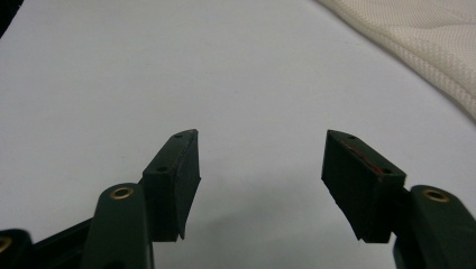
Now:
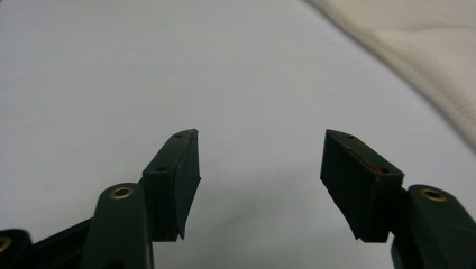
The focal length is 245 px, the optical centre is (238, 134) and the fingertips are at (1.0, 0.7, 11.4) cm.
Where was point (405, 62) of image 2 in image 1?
[421, 58]
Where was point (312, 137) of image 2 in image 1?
[317, 136]
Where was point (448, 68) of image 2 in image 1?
[466, 63]
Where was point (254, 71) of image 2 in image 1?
[262, 70]
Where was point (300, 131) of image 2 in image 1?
[308, 129]
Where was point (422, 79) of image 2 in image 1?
[439, 73]
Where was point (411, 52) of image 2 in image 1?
[426, 48]
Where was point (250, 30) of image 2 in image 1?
[260, 30]
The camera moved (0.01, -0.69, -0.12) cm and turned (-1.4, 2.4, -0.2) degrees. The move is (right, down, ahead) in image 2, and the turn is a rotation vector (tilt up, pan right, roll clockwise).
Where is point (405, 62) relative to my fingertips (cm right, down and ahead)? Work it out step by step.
Same point in image 1: (421, 58)
Lens distortion: small
Without the rotation = (421, 58) rotated by (1.4, -2.4, 0.2) degrees = (407, 54)
Parallax in y = 54 − 62 = -8 px, too small to triangulate
Depth ≈ 23.7 cm
Right of the camera ≈ 16.5 cm
Down from the camera ≈ -7.1 cm
Offset = (right, down, depth) − fingertips = (16.5, -7.1, 23.7) − (1.0, 0.7, 11.4) = (15.5, -7.8, 12.3) cm
Is that point where the fingertips would close? no
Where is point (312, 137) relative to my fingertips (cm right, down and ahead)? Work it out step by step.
Same point in image 1: (317, 136)
Lens distortion: small
Without the rotation = (317, 136) rotated by (1.4, -2.4, 0.2) degrees = (306, 130)
Parallax in y = 130 − 137 = -7 px, too small to triangulate
Depth ≈ 17.2 cm
Right of the camera = (x − centre x) × depth ÷ focal length = (312 − 238) × 17.2 ÷ 245 = 5.2 cm
Down from the camera = (y − centre y) × depth ÷ focal length = (137 − 134) × 17.2 ÷ 245 = 0.2 cm
Offset = (right, down, depth) − fingertips = (5.2, 0.2, 17.2) − (1.0, 0.7, 11.4) = (4.2, -0.5, 5.8) cm
Is that point where the fingertips would close? no
